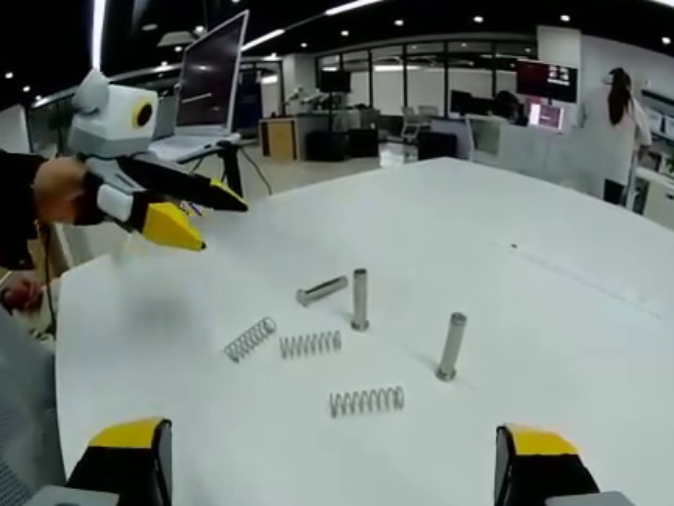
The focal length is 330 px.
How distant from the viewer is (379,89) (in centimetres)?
556.1

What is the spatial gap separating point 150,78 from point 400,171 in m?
5.89

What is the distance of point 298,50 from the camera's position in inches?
216.15

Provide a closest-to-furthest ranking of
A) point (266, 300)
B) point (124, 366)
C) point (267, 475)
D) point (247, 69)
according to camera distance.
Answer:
point (267, 475), point (124, 366), point (266, 300), point (247, 69)

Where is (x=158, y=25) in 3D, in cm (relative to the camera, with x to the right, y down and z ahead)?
(-284.1, -382.4, 386.9)

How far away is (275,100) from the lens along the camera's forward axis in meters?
5.78

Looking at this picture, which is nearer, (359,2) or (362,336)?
(362,336)

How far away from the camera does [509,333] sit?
0.28 meters

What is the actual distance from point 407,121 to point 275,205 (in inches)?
200.10

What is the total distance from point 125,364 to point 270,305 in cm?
16.2

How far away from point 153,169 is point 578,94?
3.33m

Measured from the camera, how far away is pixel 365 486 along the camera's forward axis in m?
0.16

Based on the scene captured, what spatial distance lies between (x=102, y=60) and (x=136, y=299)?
632.7 cm

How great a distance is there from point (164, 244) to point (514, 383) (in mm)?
278

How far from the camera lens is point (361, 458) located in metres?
0.18

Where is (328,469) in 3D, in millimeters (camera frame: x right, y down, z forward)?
(-5, 131, 170)

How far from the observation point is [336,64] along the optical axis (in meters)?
5.58

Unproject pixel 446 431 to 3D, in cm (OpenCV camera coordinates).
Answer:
(7.5, 11.8, 19.0)

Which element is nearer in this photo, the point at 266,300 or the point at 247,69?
the point at 266,300

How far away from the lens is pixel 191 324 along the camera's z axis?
30.8 centimetres

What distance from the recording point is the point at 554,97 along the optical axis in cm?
237.2

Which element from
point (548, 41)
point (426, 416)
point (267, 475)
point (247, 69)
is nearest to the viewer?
point (267, 475)
